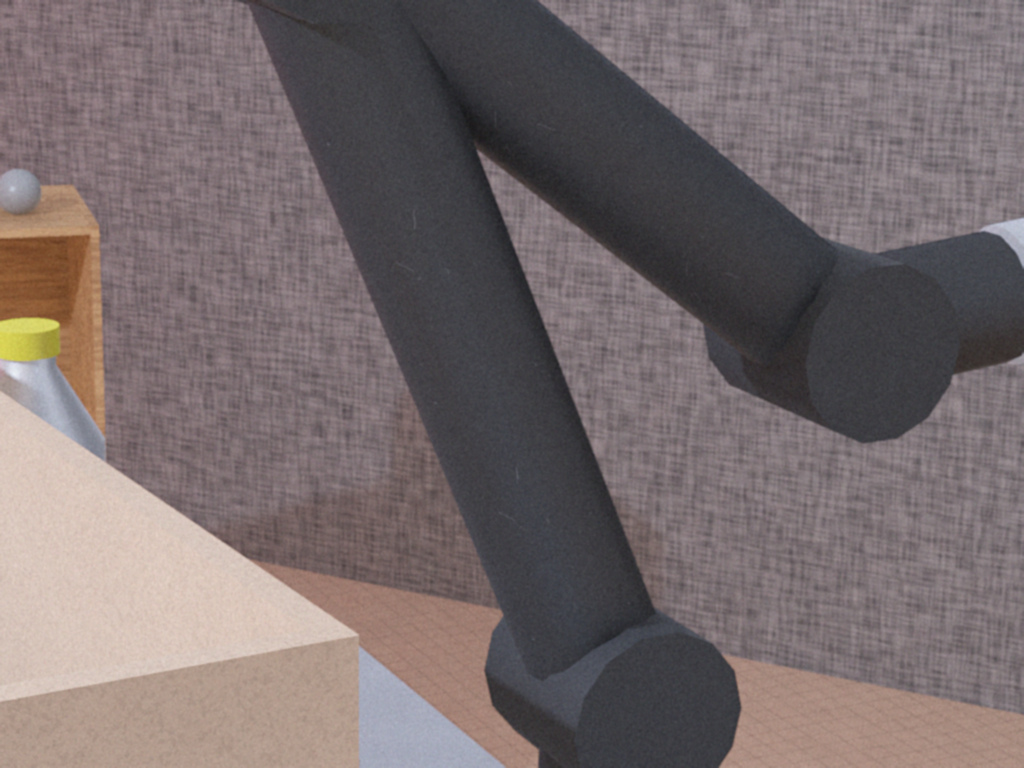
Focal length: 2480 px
In this image, the depth of the spot at pixel x=647, y=697 is roughly 0.8 metres.
Relative to the camera, the spot at pixel x=573, y=279 sits at a depth of 3.8 metres.
Of the spot at pixel x=899, y=236 and the spot at pixel x=174, y=32, the shallower in depth is the spot at pixel x=899, y=236.
From the lens, the spot at pixel x=127, y=34 is about 4.1 metres away.
The direct distance between the spot at pixel x=227, y=389 and the spot at pixel x=573, y=279 works out to 0.7 metres.
The distance between the lens and the spot at pixel x=227, y=389 is 4.2 metres.
The direct distance between the spot at pixel x=899, y=236 and the spot at pixel x=647, y=697 works out to 2.8 metres.
